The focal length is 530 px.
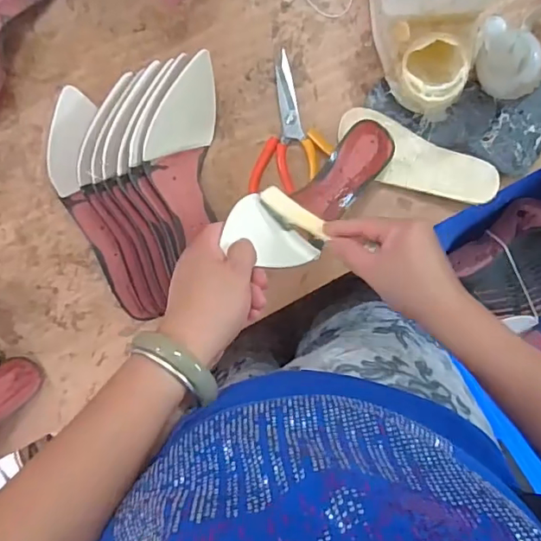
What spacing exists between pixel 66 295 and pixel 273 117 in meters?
0.313

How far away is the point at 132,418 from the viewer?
0.343 metres

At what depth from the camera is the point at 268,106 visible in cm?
58.1

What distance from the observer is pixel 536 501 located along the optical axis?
1.235ft

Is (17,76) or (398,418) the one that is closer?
(398,418)

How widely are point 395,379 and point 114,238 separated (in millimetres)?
327

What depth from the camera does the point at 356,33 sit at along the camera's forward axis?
55.8 centimetres

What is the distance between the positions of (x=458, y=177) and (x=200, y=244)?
12.03 inches

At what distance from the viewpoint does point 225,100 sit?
0.587 m

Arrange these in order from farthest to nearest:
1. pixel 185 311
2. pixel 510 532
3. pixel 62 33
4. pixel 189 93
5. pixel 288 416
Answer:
pixel 62 33, pixel 189 93, pixel 185 311, pixel 288 416, pixel 510 532

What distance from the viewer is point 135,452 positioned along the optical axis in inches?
13.61

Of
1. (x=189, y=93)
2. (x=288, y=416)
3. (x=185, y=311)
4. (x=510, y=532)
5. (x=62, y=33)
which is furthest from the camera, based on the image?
(x=62, y=33)

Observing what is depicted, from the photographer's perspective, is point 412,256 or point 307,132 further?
point 307,132

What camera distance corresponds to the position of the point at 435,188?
1.855ft

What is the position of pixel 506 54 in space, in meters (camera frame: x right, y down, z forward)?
(0.217, -0.199, 0.448)

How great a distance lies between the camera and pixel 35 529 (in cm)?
30.9

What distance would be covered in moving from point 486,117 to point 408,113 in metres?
0.087

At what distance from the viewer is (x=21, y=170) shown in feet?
2.059

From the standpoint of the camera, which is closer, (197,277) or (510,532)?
(510,532)

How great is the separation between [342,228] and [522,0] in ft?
1.150

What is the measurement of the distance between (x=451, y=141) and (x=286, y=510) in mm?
443

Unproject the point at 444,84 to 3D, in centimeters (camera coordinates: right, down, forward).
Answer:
(18.1, -19.3, 51.5)

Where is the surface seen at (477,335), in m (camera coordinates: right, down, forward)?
(0.160, 0.050, 0.393)
